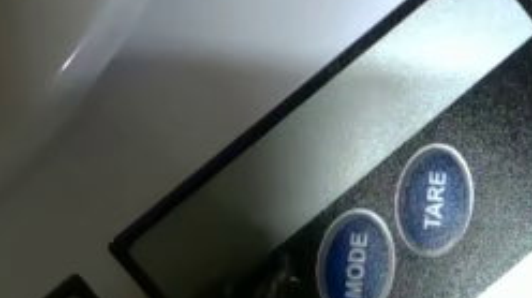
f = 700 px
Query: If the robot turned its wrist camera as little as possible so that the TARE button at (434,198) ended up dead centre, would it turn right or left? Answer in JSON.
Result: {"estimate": "right"}
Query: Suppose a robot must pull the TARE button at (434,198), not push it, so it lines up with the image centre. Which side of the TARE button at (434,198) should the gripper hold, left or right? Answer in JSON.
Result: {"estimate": "left"}
